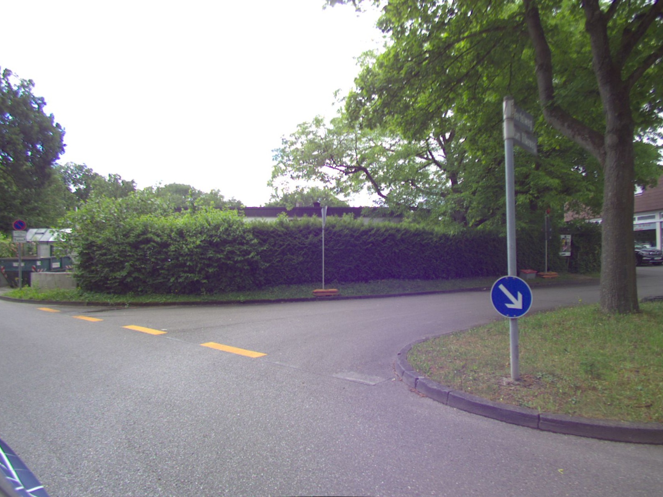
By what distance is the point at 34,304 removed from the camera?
45.1ft

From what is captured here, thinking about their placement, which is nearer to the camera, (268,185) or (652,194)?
(268,185)

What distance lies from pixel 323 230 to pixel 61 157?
38014 mm

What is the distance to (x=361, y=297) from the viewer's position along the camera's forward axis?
560 inches

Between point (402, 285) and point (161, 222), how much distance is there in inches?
388

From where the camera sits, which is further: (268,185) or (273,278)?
(268,185)

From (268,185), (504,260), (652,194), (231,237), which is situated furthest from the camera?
(652,194)

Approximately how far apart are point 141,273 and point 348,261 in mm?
7234

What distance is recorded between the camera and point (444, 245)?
17191mm

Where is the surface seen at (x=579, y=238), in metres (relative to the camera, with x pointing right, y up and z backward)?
(12.57, 0.51, -21.01)

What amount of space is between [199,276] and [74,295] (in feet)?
14.4

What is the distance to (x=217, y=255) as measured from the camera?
13284mm

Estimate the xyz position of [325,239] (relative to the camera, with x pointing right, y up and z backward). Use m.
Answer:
(-0.21, 0.31, -15.02)

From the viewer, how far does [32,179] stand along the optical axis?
39113 millimetres

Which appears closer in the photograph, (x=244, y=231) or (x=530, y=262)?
(x=244, y=231)

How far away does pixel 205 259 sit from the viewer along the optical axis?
1349cm

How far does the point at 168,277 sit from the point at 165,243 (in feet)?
3.59

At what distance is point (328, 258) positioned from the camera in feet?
49.9

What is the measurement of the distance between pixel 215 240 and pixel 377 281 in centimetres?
640

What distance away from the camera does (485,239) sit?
18.2 metres

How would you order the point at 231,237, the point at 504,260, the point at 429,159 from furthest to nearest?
1. the point at 429,159
2. the point at 504,260
3. the point at 231,237

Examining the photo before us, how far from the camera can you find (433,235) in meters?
17.1

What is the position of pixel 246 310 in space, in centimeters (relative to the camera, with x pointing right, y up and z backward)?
(-229, -163, -1113)
